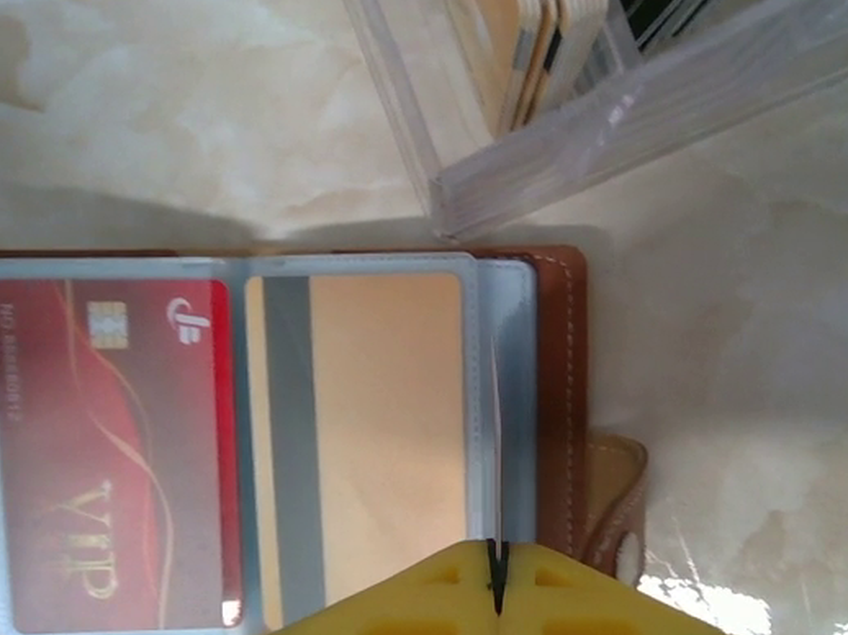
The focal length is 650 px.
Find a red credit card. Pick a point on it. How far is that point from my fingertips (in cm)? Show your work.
Where the fingertips would meet: at (502, 579), depth ~ 9.3 cm
Red credit card: at (113, 369), depth ~ 14.9 cm
Ahead = object depth - fingertip depth = 14.9 - 9.3 = 5.6 cm
Right of the fingertips ~ -9.0 cm
Down from the fingertips ~ -2.8 cm
Straight-line distance = sqrt(ahead**2 + right**2 + down**2) = sqrt(5.6**2 + (-9.0)**2 + (-2.8)**2) = 11.0 cm
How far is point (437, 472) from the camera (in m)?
0.14
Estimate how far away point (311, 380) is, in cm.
14.6
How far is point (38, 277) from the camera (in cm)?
14.5
